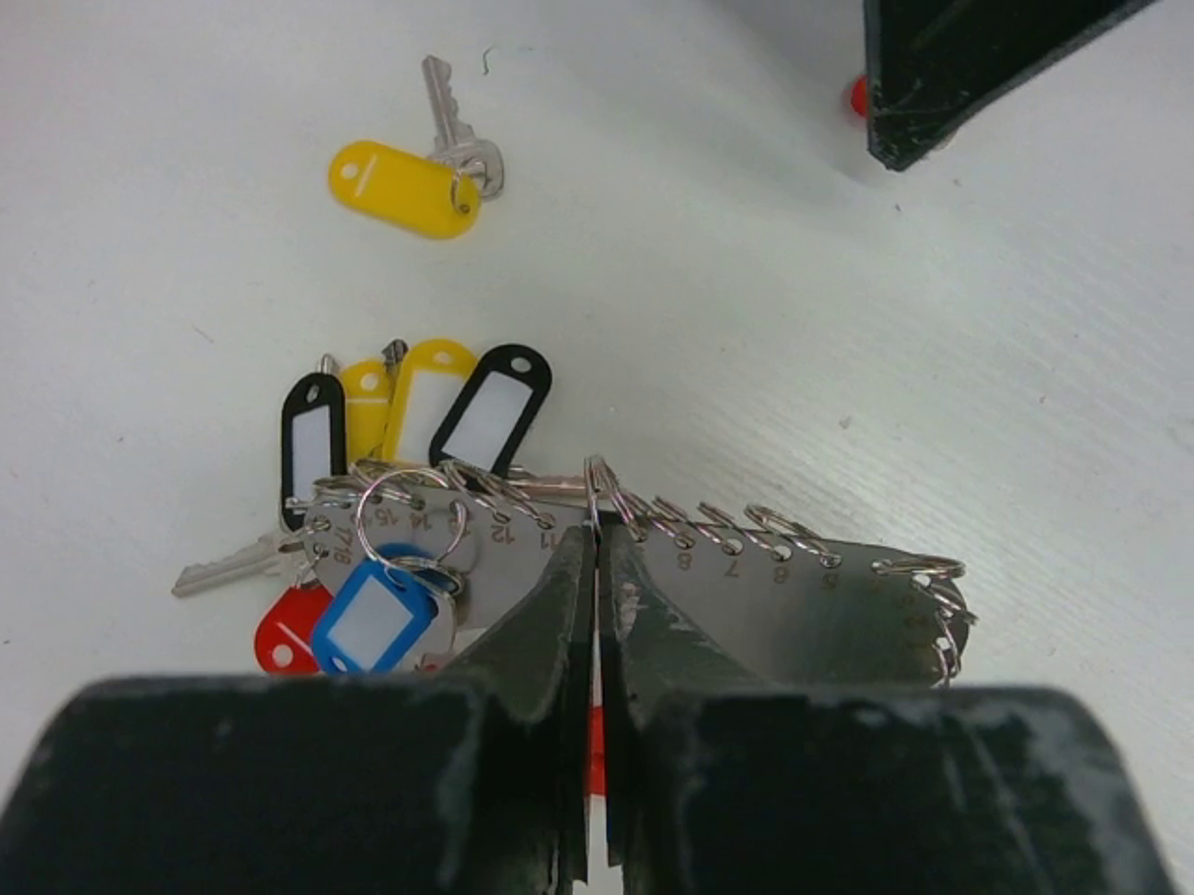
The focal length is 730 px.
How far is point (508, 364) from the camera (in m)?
0.210
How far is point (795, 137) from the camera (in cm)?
22.5
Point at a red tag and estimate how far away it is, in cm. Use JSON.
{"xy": [284, 633], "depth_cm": 19.6}
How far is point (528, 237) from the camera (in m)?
0.220
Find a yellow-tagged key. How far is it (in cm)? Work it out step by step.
Position in the image: (407, 191)
Edges: (330, 165), (475, 214)
Apparent size = sqrt((475 - 330)**2 + (214 - 165)**2) = 153 px
Real size ~ 4.8 cm
Distance = focal length * real size / apparent size = 730 * 4.8 / 153 = 22.9 cm
